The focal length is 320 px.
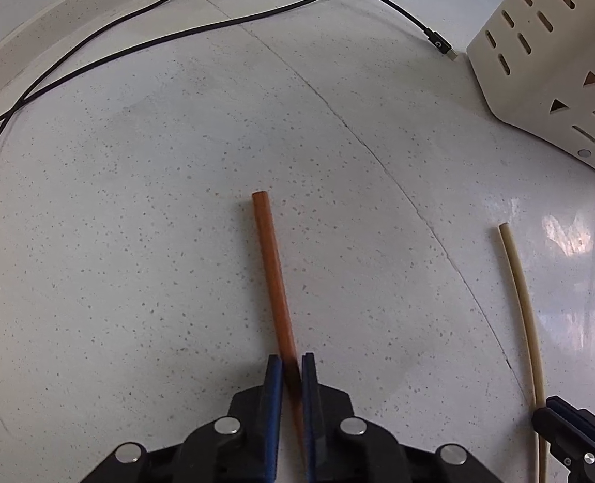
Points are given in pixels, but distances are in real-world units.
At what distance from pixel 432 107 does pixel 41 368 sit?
26.6 cm

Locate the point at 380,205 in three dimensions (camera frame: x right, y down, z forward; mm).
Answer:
(40, -18, 152)

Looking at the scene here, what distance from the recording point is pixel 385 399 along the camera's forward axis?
127 mm

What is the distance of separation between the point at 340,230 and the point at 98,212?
0.12 metres

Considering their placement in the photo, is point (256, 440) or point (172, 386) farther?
point (172, 386)

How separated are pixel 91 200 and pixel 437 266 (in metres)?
0.18

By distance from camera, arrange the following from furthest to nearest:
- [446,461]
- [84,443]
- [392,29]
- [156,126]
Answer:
[392,29] → [156,126] → [84,443] → [446,461]

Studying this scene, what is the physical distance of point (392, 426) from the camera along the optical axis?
0.12 m

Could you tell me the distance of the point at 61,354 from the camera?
0.378ft

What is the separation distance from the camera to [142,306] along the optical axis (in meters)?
0.13

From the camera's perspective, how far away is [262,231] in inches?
5.46

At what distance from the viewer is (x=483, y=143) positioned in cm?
17.4

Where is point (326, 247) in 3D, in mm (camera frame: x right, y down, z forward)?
(13, 3, 143)

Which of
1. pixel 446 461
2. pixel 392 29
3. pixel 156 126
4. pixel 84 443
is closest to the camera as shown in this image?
pixel 446 461

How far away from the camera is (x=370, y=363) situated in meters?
0.13

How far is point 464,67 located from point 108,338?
29.0 centimetres

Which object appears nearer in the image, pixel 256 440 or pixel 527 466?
pixel 256 440

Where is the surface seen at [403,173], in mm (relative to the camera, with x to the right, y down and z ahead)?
(55, -37, 159)

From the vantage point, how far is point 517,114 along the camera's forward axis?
0.546ft

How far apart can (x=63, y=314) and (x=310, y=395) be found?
12.3 centimetres

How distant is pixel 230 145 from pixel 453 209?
0.12 metres

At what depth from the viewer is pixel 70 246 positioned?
5.09 inches
